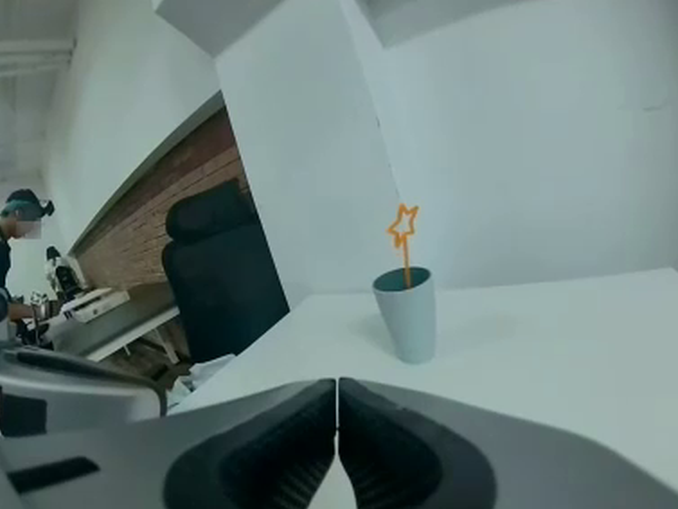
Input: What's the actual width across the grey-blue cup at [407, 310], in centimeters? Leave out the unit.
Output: 6.3
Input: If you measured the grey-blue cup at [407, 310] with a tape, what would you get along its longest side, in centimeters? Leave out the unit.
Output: 13.0
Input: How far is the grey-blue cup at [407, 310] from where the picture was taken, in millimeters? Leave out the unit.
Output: 316
